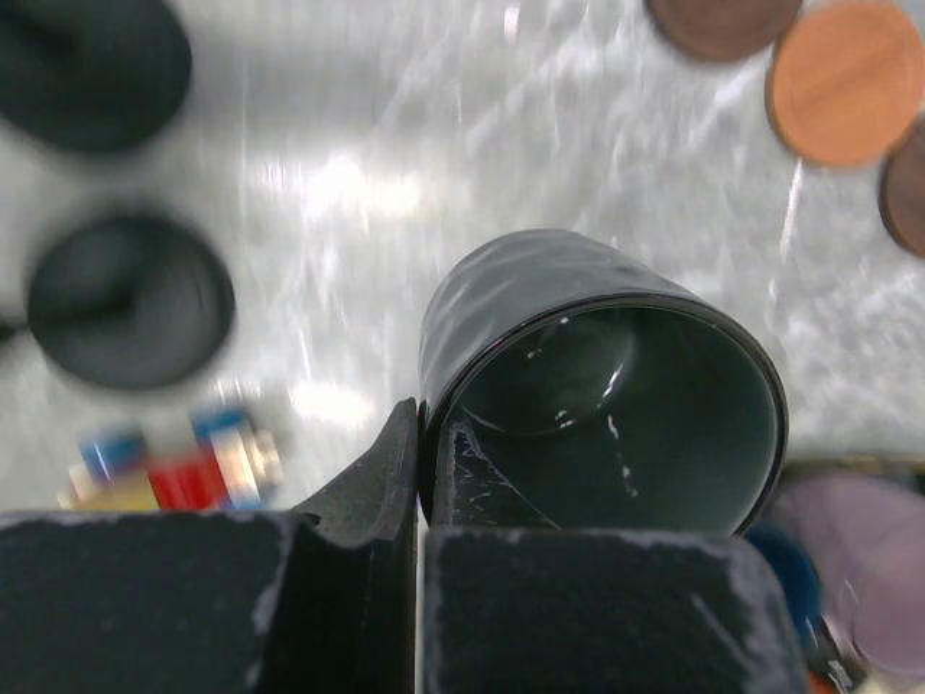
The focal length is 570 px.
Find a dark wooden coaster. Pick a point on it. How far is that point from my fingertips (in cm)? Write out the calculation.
Where the fingertips would meet: pixel (438, 418), depth ≈ 14.9 cm
Dark wooden coaster: pixel (714, 29), depth ≈ 30.5 cm
Forward = object depth − fingertip depth = 30.5 − 14.9 = 15.6 cm
Right of the fingertips ≈ 14.4 cm
Down from the fingertips ≈ -19.3 cm
Total distance = √(forward² + right² + down²) = √(15.6² + 14.4² + (-19.3)²) = 28.7 cm
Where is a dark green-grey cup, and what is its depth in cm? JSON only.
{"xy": [612, 396], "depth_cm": 19.7}
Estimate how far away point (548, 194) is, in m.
0.321
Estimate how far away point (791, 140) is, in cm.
31.6
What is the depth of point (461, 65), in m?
0.307
